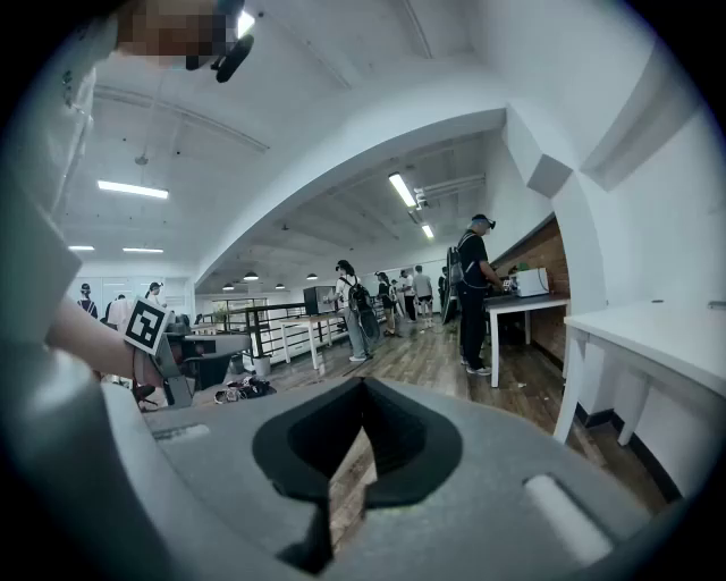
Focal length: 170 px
Tell me the distance from the viewpoint to the spot at (x=356, y=182). No need to be exact. It's roughly 2.8m from the lens.
Is the spot at (x=389, y=264) at less than 2m from the camera? (Y/N) N
Say whether the spot at (x=449, y=158) sits closer to the lens than the spot at (x=508, y=381) does. (Y/N) N
Compute the depth of the spot at (x=314, y=303) in camera coordinates. No need to be exact. 2.8m.
Find the distance between the spot at (x=256, y=146) and the camera. No need to be exact. Roughly 1.8m from the viewpoint.
